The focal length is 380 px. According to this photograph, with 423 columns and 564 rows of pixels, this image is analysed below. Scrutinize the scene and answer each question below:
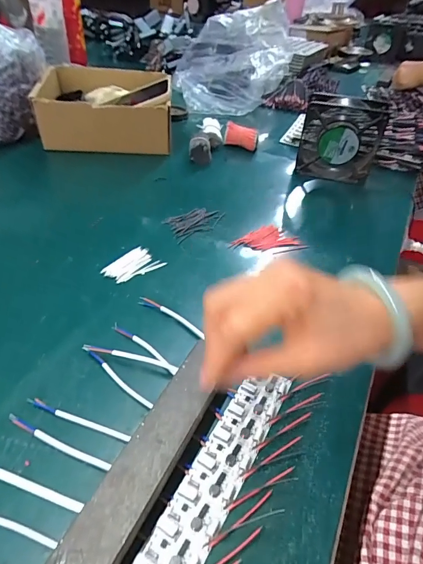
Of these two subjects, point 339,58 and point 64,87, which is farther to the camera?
point 339,58

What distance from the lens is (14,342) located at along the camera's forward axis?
13.79 inches

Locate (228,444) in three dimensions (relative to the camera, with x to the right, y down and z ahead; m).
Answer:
(0.013, 0.125, 0.287)

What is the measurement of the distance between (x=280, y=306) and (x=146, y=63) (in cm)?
113.4

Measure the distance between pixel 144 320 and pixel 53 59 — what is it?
2.677 ft

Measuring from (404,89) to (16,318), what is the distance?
3.772ft

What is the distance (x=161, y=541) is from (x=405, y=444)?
0.272 meters

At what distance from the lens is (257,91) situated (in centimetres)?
84.7

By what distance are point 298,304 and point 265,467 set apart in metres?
0.140

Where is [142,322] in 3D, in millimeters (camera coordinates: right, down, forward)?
(-70, 42, 379)

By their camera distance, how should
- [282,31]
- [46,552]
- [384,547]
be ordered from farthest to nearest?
[282,31] → [384,547] → [46,552]

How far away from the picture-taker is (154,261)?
448 millimetres

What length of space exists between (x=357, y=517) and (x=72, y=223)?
1.897ft

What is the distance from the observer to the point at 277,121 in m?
0.890

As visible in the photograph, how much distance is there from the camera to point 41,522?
0.239 metres

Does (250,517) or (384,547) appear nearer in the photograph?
(250,517)

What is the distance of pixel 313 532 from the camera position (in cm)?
24.5

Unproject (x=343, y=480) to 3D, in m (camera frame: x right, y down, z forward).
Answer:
(0.097, 0.146, 0.272)

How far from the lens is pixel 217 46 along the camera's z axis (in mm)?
946

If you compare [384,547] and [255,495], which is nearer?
[255,495]

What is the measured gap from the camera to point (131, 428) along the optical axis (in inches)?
11.40

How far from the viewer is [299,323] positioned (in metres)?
0.217

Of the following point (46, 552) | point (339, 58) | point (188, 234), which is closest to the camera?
point (46, 552)
